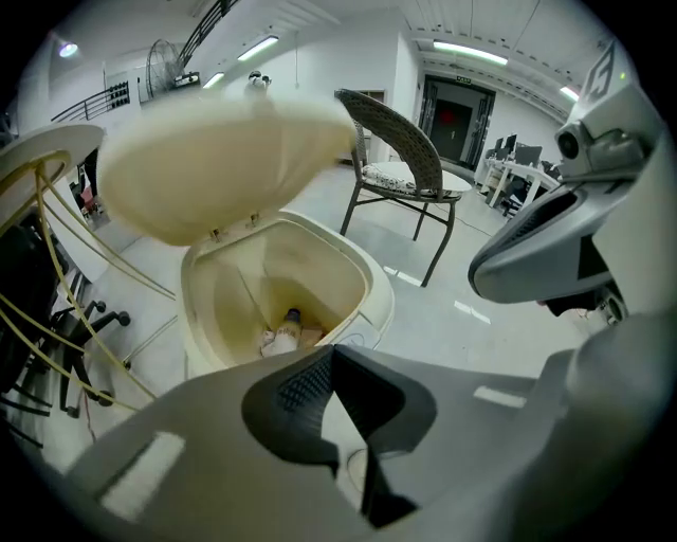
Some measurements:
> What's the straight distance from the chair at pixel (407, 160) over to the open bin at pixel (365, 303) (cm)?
The distance is about 39.7 cm.
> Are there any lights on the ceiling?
Yes, there are.
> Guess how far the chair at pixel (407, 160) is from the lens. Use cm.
It's 33.8 cm away.
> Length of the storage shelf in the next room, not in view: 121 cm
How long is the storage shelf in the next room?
121 cm
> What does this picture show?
A wide-angle view over a robot gripper shows a cream-coloured bin with its lid up, a woven chair behind it, and a bright office-like room with desks in the background.
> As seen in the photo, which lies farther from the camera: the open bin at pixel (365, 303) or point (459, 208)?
I think point (459, 208).
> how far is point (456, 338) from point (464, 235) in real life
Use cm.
Estimated: 95.3 cm.
